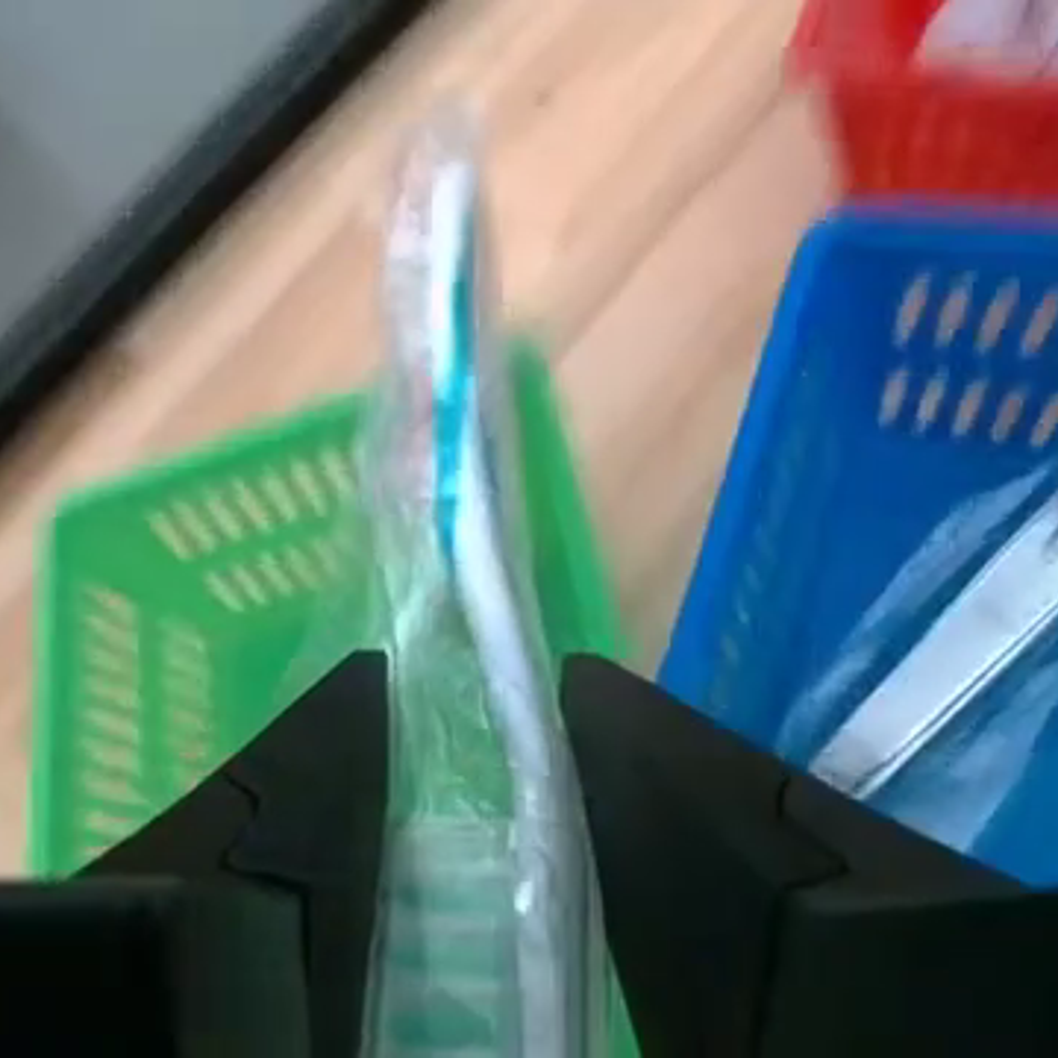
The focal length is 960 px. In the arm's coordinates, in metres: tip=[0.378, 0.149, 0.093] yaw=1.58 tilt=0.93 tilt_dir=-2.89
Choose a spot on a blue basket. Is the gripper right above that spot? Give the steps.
Blue basket: at (974, 530)
Where the gripper would land: (600, 872)
Offset right in the picture ~ 0.082 m
Offset up in the picture ~ 0.057 m
Picture right, in the arm's axes = (cos(yaw), sin(yaw)) = (cos(1.58), sin(1.58)) = (-0.009, 1.000)
Picture up, in the arm's axes = (-sin(yaw), cos(yaw)) = (-1.000, -0.009)
Move = offset right * picture right + offset up * picture up = 0.082 * (-0.009, 1.000) + 0.057 * (-1.000, -0.009) = (-0.058, 0.081) m
Goal = tip + move = (0.378, 0.149) + (-0.058, 0.081) = (0.320, 0.230) m
Length of the move = sqrt((-0.058)**2 + 0.081**2) = 0.100 m
Lined up (within 0.02 m)? 0.100 >= 0.02, so no
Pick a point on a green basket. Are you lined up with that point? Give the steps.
Green basket: at (183, 592)
Where the gripper would land: (600, 872)
Offset right in the picture ~ -0.080 m
Offset up in the picture ~ 0.060 m
Picture right, in the arm's axes = (cos(yaw), sin(yaw)) = (cos(1.58), sin(1.58)) = (-0.009, 1.000)
Picture up, in the arm's axes = (-sin(yaw), cos(yaw)) = (-1.000, -0.009)
Move = offset right * picture right + offset up * picture up = -0.080 * (-0.009, 1.000) + 0.060 * (-1.000, -0.009) = (-0.059, -0.081) m
Goal = tip + move = (0.378, 0.149) + (-0.059, -0.081) = (0.319, 0.068) m
Length of the move = sqrt((-0.059)**2 + (-0.081)**2) = 0.100 m
Lined up (within 0.02 m)? 0.100 >= 0.02, so no
